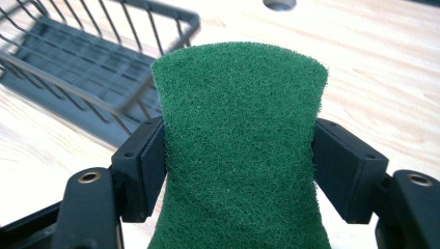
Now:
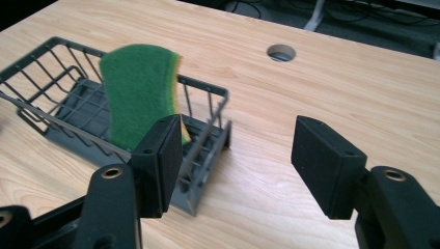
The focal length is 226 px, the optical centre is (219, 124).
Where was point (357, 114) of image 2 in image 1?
[360, 70]
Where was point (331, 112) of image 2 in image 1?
[330, 66]
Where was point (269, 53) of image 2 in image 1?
[266, 3]
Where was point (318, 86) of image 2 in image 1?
[317, 38]
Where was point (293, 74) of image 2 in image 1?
[290, 24]
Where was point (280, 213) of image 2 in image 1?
hidden
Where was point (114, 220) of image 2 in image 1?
on the gripper
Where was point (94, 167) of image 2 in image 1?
[56, 117]
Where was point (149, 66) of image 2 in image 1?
out of view
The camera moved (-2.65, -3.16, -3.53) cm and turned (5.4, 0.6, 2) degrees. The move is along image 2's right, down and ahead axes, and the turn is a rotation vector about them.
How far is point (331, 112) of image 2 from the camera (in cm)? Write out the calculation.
Same point in image 1: (330, 66)
Lens distortion: small
With the camera's turn undone = (330, 66) rotated by (-5.4, -0.6, -2) degrees = (323, 85)
Disparity in y = 85 - 112 = -27 px
Pixels from centre = 85 - 124 = -39 px
Depth = (focal length * move down - pixels from centre * move ahead) / disparity = (226 * (-3.16) - (-39) * (-3.53)) / (-27) = (-714.16 - 137.67) / (-27) = -851.83 / (-27) = 31.5 cm
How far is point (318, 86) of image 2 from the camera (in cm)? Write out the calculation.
Same point in image 1: (317, 38)
Lens distortion: small
With the camera's turn undone = (317, 38) rotated by (-5.4, -0.6, -2) degrees = (309, 59)
Disparity in y = 59 - 86 = -27 px
Pixels from centre = 59 - 124 = -65 px
Depth = (focal length * move down - pixels from centre * move ahead) / disparity = (226 * (-3.16) - (-65) * (-3.53)) / (-27) = (-714.16 - 229.45) / (-27) = -943.61 / (-27) = 34.9 cm
